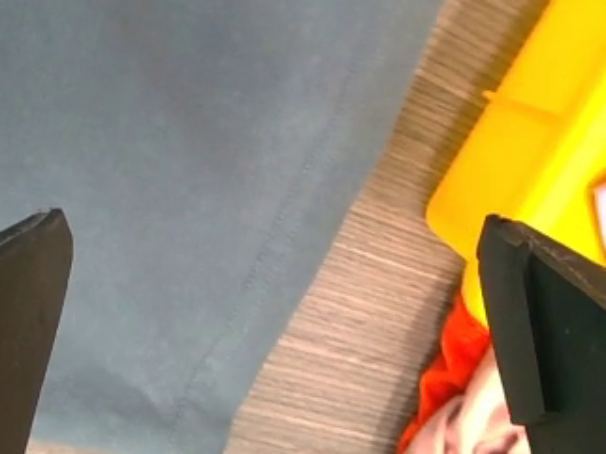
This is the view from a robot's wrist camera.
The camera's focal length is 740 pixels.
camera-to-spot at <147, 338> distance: 9.6 in
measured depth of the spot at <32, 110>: 8.1 in
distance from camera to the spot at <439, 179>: 10.5 in
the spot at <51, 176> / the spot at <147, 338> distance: 2.5 in
